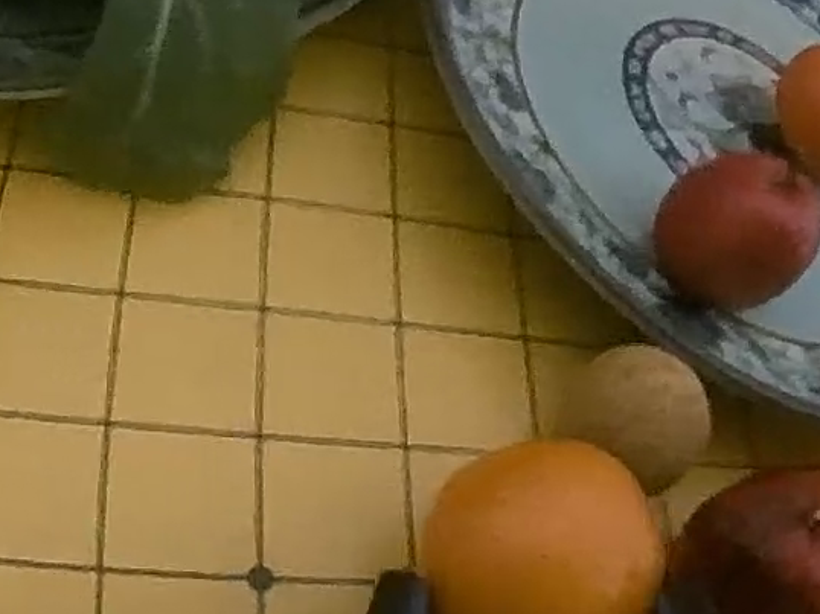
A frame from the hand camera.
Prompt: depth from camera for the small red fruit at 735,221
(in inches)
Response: About 6.4 in

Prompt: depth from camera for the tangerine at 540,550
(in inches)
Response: About 4.5 in

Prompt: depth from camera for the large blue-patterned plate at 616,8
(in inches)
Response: About 8.5 in

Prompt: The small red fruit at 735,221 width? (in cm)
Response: About 3.0 cm

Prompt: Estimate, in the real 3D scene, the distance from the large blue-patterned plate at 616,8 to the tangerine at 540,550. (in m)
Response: About 0.151 m

